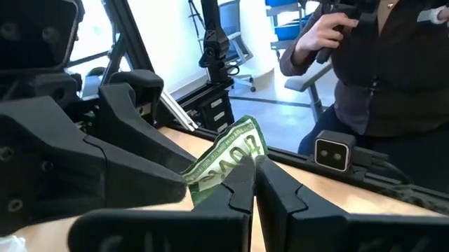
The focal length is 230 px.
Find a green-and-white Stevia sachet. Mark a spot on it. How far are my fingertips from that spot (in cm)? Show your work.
Where the fingertips would meet: at (247, 167), depth ≈ 11.0 cm
Green-and-white Stevia sachet: at (239, 143), depth ≈ 12.2 cm
Forward = object depth - fingertip depth = 12.2 - 11.0 = 1.2 cm
Right of the fingertips ≈ -0.3 cm
Down from the fingertips ≈ -1.1 cm
Total distance = sqrt(forward^2 + right^2 + down^2) = sqrt(1.2^2 + (-0.3)^2 + (-1.1)^2) = 1.7 cm
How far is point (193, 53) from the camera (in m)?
3.307
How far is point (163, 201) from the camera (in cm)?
11.6
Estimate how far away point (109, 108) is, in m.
0.144
